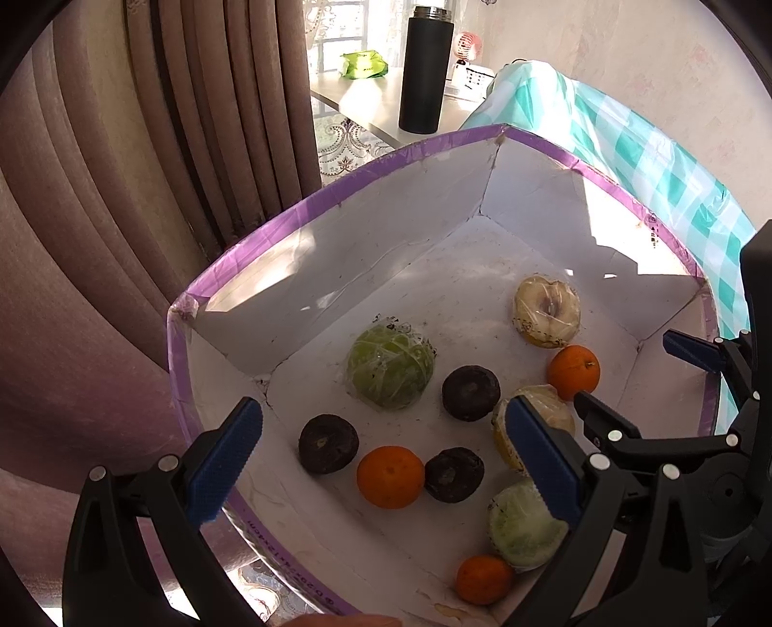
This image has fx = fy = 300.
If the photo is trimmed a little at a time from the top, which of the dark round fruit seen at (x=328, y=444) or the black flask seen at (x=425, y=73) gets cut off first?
the black flask

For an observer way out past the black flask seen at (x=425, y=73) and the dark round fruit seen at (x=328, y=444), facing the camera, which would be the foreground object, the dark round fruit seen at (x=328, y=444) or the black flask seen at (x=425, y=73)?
the black flask

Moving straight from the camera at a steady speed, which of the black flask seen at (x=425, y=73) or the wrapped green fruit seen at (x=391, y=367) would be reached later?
the black flask

